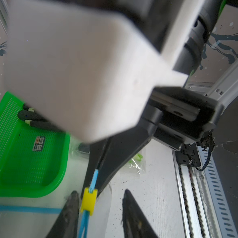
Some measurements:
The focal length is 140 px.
**The yellow slider at pixel column 88, row 201 — depth? Answer in cm. A rough figure will do. Number only.**
9

